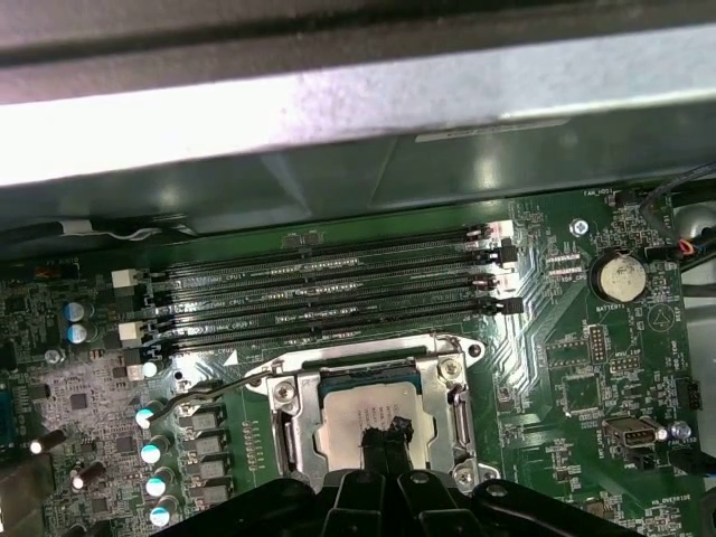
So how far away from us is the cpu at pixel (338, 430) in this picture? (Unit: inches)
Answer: 7.2 in
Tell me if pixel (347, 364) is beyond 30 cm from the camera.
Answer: no
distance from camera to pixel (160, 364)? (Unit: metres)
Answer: 0.183 m
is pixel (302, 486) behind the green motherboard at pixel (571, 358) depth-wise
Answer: no
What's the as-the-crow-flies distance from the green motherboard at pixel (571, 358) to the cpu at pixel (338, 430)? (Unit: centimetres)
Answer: 10.6 cm
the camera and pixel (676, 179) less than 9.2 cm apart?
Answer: no
